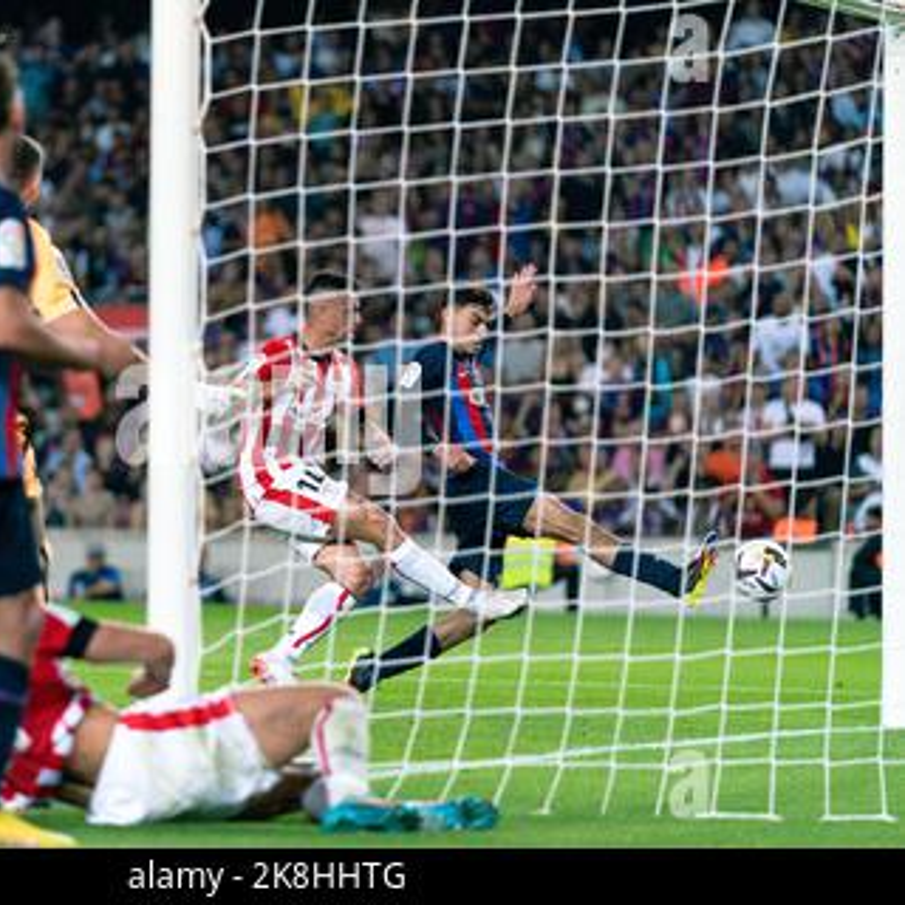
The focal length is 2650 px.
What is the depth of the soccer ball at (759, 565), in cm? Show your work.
Endpoints: (763, 537), (763, 600)
Physical span ≈ 28.4 cm
Apparent span = 600 − 537 = 63 px
Distance from the camera = focal length × physical span ÷ apparent span = 2650 × 28.4 ÷ 63 = 1194.6 cm
